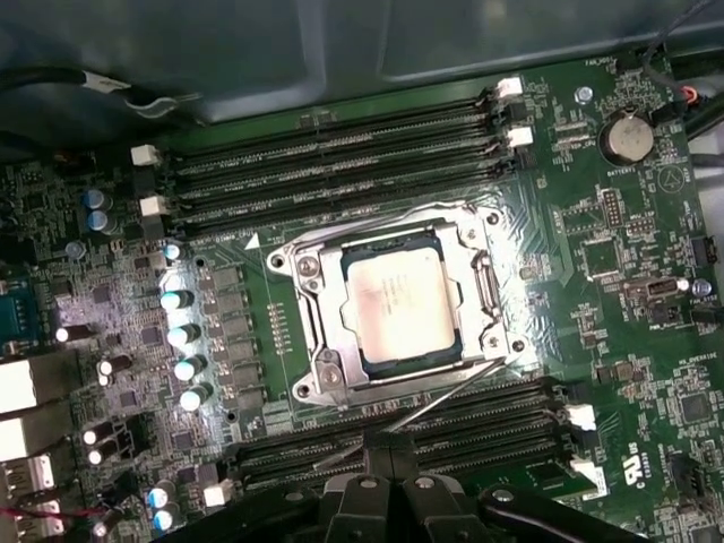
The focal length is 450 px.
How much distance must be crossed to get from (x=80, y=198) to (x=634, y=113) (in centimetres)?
23.8

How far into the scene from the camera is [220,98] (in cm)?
17.9

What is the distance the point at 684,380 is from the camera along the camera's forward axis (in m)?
0.198

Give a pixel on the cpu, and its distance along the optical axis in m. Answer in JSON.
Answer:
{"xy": [402, 300], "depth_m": 0.184}

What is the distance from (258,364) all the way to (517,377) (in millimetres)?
111

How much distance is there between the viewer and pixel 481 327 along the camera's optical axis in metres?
0.188

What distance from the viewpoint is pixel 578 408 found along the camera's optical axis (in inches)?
6.97

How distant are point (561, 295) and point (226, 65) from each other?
0.163m

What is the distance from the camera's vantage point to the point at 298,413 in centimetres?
19.0

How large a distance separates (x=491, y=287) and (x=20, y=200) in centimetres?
20.1

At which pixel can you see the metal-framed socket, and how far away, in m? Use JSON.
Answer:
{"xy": [302, 268], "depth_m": 0.184}

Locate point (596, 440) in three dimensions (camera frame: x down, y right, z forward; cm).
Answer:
(6.5, 9.4, 17.7)

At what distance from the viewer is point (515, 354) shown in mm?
193

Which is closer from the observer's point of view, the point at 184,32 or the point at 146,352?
the point at 184,32

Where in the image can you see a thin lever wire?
[453,391]

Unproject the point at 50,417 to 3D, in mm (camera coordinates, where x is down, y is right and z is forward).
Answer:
(55, -120, 172)

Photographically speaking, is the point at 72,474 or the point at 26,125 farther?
the point at 72,474

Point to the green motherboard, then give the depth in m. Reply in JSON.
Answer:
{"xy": [611, 261], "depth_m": 0.198}

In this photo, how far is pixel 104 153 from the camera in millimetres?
188

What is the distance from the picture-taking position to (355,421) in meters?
0.189

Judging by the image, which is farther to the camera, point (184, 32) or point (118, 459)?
point (118, 459)
